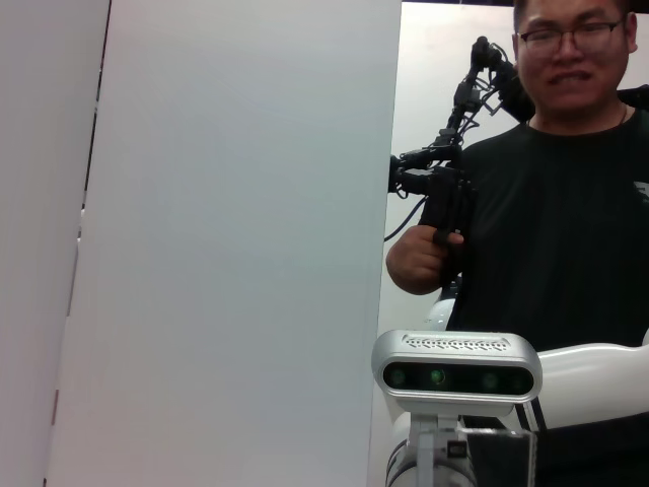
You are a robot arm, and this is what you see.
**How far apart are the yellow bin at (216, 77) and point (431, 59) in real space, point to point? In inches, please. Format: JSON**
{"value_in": null}

**Give me the depth of point (193, 340). In inches, please. Format: JSON**
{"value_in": 31.5}

**Which is farther away in this picture, point (245, 468) or the person at (548, 203)? Format: JSON**
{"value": "person at (548, 203)"}

**Find the distance between point (577, 27) and the camera. In inches, please. Format: JSON**
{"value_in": 33.7}

